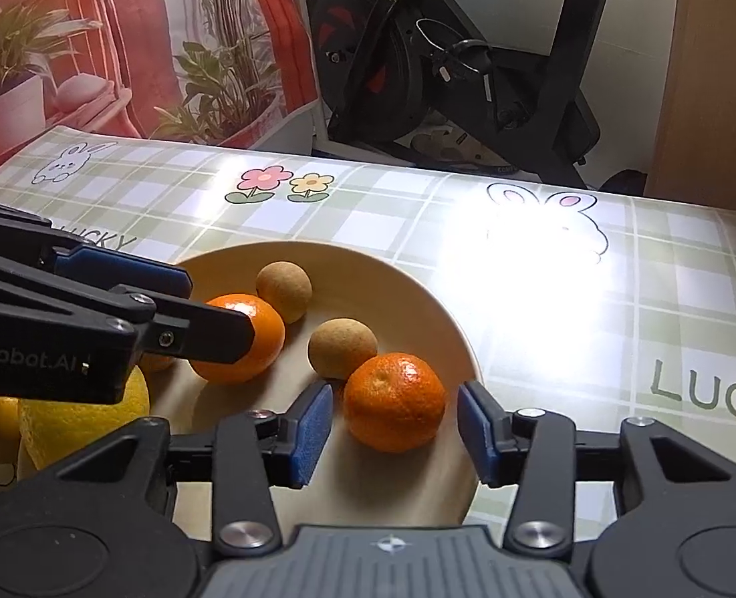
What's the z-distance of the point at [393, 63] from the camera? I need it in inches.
39.2 in.
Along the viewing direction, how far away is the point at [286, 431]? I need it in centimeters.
9.9 cm.
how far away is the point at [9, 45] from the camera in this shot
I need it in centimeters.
49.0 cm.
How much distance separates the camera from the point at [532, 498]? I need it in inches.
2.5 in.
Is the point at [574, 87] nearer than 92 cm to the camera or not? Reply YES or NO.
YES.
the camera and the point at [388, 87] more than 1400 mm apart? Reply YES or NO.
NO.
